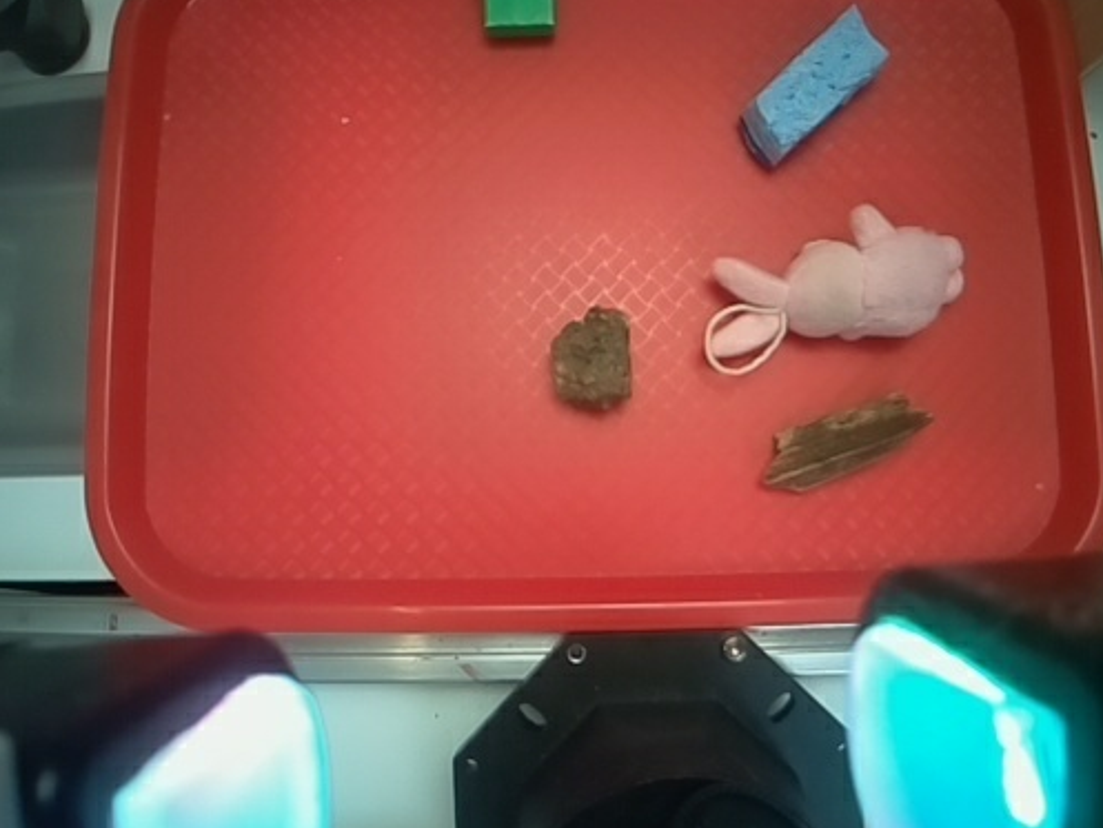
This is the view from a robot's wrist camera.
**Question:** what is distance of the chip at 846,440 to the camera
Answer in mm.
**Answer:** The camera is 279mm from the chip at 846,440.

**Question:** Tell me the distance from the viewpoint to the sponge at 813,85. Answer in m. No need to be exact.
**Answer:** Approximately 0.28m.

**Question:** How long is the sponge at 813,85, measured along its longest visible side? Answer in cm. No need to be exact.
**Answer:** About 7cm.

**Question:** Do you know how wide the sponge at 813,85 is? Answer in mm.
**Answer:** 27mm, roughly.

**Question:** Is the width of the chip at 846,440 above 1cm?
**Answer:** Yes

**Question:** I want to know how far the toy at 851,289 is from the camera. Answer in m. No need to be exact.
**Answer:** Its depth is about 0.26m.

